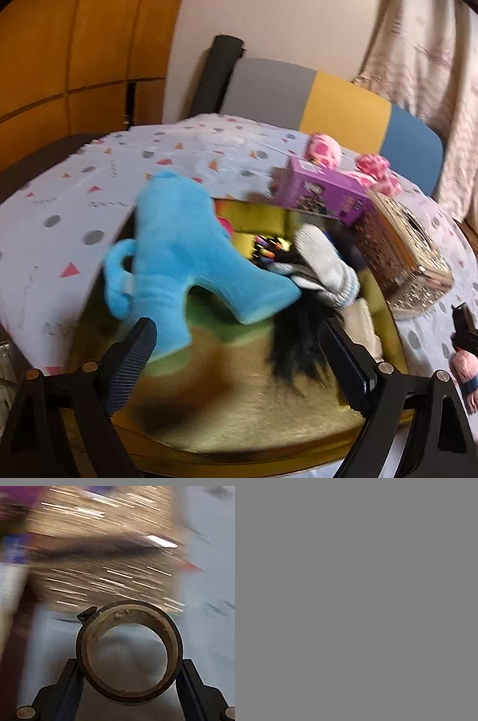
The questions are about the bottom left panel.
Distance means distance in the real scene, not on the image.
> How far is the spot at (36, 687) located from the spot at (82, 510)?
About 15 centimetres
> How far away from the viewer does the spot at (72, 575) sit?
About 19 centimetres
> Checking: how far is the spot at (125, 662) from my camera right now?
About 21 centimetres
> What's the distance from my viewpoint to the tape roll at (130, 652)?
About 21 centimetres
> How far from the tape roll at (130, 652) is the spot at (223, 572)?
About 13 centimetres
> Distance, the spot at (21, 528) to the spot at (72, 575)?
About 17 centimetres
